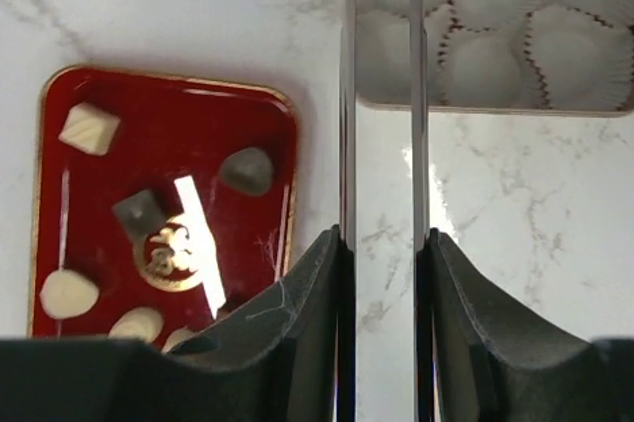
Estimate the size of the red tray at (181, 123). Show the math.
Real span ≈ 16.6 cm
Edges: (35, 199), (292, 219)
Span in the image = √((292 - 35)² + (219 - 199)²) = 258 px
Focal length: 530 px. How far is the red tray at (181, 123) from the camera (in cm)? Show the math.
Depth = focal length × real span / span in the image = 530 × 16.6 / 258 = 34.1 cm
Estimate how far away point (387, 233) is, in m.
0.371
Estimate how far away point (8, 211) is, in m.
0.357
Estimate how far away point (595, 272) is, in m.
0.381
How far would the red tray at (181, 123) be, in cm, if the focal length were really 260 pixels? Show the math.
Depth = focal length × real span / span in the image = 260 × 16.6 / 258 = 16.7 cm
